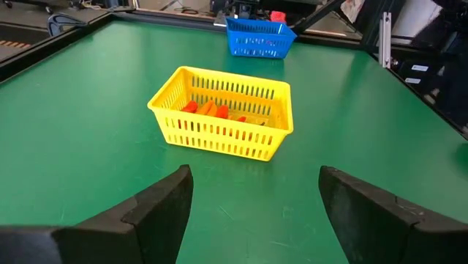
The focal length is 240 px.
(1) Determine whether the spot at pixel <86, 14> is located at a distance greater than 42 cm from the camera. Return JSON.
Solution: {"value": true}
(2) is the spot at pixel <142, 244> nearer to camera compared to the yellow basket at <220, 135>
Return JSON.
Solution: {"value": true}
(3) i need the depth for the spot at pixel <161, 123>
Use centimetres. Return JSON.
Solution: {"value_cm": 26.3}
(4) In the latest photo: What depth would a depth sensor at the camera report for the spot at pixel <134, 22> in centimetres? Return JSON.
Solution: {"value_cm": 66.3}
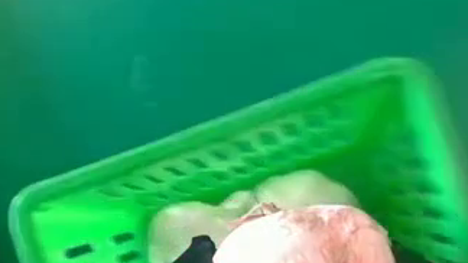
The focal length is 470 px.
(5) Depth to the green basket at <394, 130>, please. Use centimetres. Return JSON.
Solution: {"value_cm": 13.7}
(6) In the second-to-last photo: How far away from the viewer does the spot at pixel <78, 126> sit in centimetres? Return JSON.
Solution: {"value_cm": 29.3}
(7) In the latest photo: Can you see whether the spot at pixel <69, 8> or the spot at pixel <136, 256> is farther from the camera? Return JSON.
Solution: {"value": "spot at pixel <69, 8>"}
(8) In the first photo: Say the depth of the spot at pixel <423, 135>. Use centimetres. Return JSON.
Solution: {"value_cm": 35.5}
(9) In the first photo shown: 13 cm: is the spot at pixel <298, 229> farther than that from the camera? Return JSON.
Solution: {"value": true}
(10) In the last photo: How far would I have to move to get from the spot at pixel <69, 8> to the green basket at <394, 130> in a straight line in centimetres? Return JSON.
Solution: {"value_cm": 14.2}
